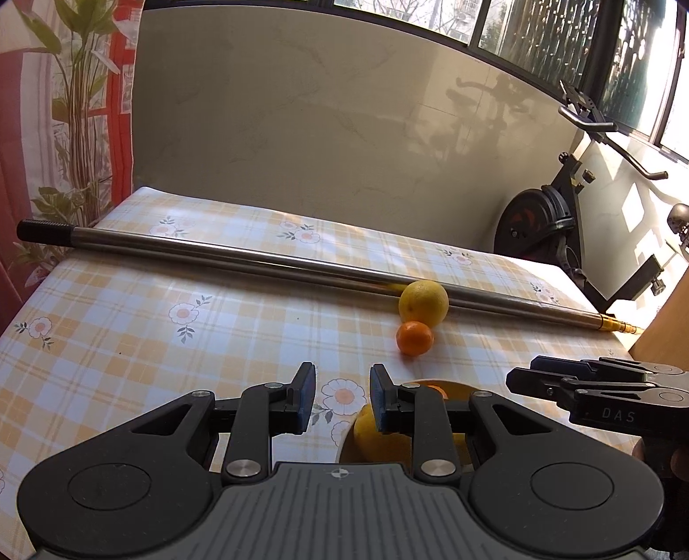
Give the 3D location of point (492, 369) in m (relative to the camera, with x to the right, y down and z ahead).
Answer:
(0.172, 0.103, 0.347)

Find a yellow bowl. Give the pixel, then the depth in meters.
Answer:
(455, 386), 0.280 meters

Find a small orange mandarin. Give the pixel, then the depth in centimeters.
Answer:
[414,337], 32.3 centimeters

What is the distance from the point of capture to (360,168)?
1456 mm

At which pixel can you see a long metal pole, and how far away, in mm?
[267, 258], 377 mm

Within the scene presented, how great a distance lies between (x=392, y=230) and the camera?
5.378ft

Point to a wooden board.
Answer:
(669,316)

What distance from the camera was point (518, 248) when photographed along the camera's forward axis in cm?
131.7

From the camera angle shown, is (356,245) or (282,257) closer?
(282,257)

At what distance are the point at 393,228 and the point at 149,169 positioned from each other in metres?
1.27

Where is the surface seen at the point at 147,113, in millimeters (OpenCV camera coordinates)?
(-918, -791, 1202)

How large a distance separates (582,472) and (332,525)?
53 millimetres

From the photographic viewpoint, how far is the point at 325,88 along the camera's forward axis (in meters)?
1.24

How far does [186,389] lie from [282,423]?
7.47 inches

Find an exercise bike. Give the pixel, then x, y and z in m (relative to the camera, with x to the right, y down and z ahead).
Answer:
(563,214), at (0.863, -0.266, 1.081)

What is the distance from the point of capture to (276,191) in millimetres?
1494

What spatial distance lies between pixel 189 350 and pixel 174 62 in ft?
4.78

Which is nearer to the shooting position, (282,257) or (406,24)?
(282,257)

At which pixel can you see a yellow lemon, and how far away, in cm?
(423, 302), 34.7 cm

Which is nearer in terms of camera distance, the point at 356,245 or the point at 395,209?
the point at 356,245

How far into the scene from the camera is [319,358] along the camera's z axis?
30.9cm

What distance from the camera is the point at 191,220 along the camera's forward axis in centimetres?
45.7

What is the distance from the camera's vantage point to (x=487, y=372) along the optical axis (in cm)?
34.2
